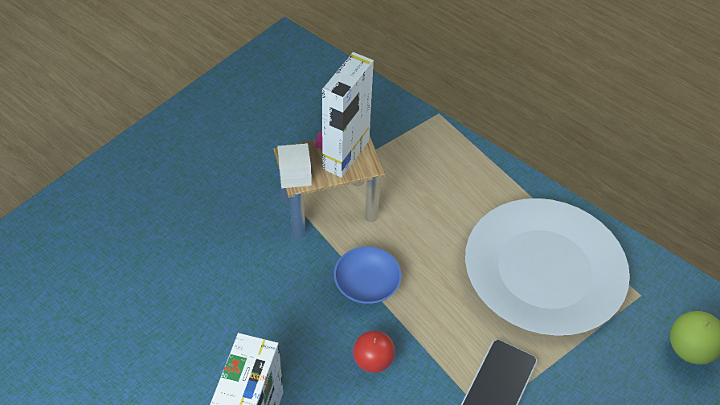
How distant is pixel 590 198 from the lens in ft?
7.517

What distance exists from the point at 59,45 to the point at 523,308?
1.805 m

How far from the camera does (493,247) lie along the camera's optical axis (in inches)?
55.90

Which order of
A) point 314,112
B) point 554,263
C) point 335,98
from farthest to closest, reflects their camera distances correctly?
point 314,112 → point 554,263 → point 335,98

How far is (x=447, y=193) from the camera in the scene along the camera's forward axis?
1.497 meters

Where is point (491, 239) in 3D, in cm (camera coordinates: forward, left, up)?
(142.7, -21.6, -6.0)

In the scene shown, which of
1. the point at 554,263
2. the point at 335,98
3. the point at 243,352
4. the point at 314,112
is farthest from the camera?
the point at 314,112

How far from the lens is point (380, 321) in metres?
1.340

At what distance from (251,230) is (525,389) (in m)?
0.507

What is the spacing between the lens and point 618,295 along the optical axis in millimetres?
1360

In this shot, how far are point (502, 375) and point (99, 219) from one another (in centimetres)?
70.1

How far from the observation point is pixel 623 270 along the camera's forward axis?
138.8cm

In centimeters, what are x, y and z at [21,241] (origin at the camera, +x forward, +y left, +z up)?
(141.2, 55.0, -6.3)

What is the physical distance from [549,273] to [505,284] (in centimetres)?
7.6

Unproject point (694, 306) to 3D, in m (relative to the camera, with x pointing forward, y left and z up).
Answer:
(1.372, -0.528, -0.164)

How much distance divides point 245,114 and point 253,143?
0.239 feet

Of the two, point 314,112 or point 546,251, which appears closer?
point 546,251

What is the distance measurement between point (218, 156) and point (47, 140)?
1028 millimetres

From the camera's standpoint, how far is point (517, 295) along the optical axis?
1370mm

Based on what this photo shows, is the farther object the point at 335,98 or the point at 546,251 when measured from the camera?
the point at 546,251

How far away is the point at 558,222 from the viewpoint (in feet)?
4.766

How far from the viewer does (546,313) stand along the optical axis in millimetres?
1347
